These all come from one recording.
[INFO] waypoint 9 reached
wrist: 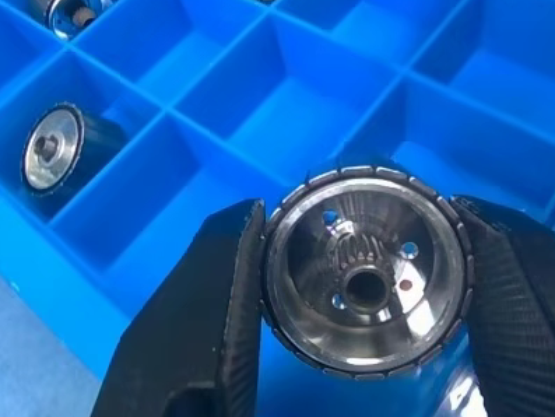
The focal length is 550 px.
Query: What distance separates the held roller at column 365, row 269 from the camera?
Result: ~9.0 cm.
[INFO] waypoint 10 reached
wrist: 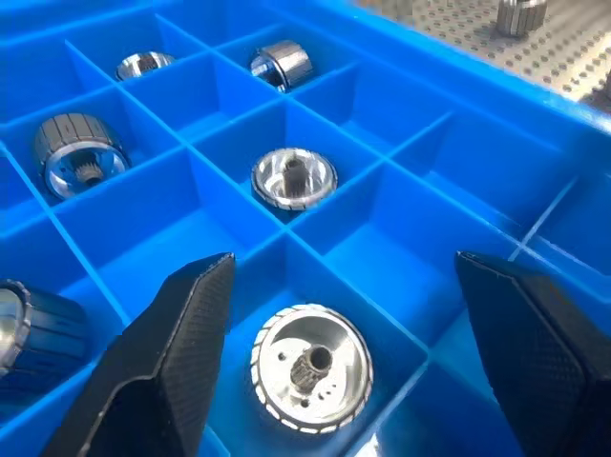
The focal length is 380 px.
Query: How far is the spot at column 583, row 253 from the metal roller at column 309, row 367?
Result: ~12.9 cm.
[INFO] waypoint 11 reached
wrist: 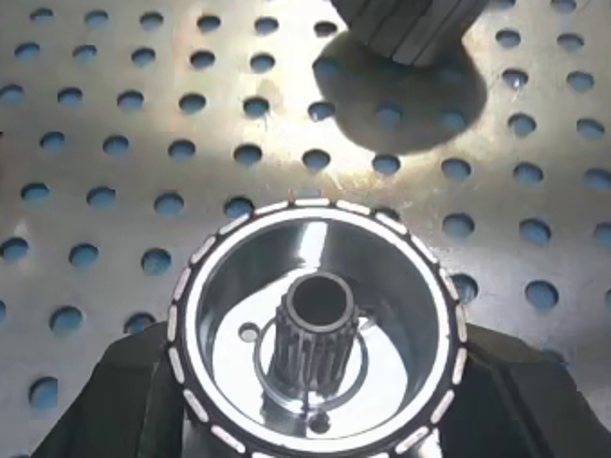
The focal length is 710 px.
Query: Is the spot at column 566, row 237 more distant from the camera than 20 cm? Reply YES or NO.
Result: NO.
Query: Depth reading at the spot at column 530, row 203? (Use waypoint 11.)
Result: ~15.3 cm.
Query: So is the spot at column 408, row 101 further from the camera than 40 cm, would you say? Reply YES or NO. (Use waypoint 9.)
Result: NO.
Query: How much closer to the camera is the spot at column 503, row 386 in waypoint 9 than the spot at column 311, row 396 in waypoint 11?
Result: 2.8 cm.
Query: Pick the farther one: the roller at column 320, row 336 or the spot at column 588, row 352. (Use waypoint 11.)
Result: The spot at column 588, row 352.
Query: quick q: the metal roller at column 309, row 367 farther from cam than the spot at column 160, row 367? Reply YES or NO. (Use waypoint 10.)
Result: YES.
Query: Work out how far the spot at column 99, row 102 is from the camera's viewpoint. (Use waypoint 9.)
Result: ~22.1 cm.
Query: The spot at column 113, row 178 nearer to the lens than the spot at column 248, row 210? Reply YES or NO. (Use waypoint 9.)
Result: NO.
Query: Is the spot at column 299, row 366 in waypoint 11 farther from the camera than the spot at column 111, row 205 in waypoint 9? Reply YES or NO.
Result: NO.
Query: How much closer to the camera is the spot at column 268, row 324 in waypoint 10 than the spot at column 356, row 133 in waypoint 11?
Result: 4.9 cm.
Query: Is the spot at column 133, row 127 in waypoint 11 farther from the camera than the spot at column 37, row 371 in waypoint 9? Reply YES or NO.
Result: NO.
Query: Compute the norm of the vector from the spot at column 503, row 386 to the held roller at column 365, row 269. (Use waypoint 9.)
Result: ~2.6 cm.
